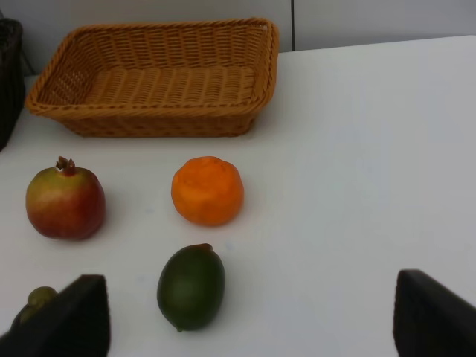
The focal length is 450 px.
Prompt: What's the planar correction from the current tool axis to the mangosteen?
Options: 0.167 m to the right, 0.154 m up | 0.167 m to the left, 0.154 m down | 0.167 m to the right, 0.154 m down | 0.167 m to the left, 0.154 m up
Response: 0.167 m to the left, 0.154 m down

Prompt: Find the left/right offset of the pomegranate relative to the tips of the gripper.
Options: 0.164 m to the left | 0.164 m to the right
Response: 0.164 m to the left

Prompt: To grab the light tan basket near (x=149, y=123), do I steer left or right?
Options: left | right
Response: left

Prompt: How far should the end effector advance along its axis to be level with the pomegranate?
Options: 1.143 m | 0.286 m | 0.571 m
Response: 0.286 m

